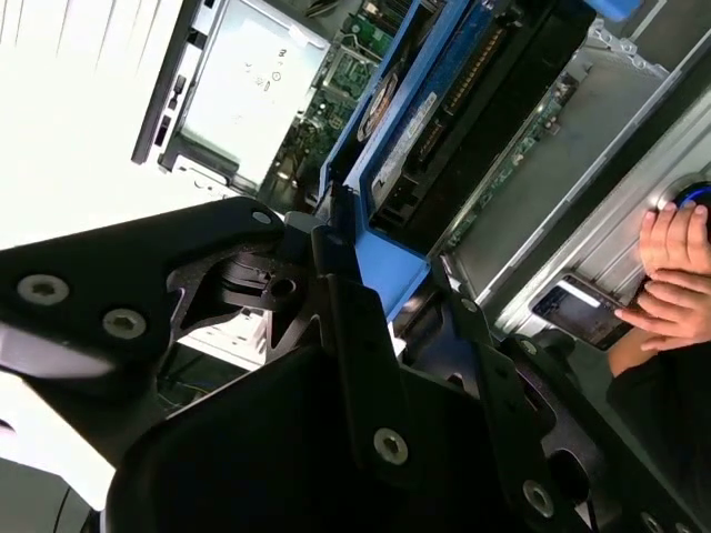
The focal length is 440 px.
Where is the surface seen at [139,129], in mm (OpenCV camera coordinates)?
(-168, -106, 342)

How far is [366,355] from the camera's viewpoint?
0.261 feet

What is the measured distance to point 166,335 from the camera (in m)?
0.07

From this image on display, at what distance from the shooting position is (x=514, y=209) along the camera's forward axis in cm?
46.4

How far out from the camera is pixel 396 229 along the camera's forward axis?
13.8cm

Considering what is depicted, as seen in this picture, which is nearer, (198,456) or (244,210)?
(198,456)

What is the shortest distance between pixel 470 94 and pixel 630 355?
2.252 feet

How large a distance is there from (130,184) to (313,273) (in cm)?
33.2

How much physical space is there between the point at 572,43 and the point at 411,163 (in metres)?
0.05

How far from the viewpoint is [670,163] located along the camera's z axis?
1.754ft

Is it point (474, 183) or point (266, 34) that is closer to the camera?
point (474, 183)

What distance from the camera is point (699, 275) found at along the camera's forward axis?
0.53m

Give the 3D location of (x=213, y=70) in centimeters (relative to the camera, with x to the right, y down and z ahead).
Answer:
(-10.6, -14.7, 33.1)

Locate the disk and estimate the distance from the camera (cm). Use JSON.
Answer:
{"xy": [433, 123], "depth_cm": 12.6}

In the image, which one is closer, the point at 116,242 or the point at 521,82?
the point at 116,242

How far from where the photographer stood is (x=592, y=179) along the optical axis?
1.196 ft

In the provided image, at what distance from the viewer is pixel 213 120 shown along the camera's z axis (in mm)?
350

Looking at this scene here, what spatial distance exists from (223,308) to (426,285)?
62mm
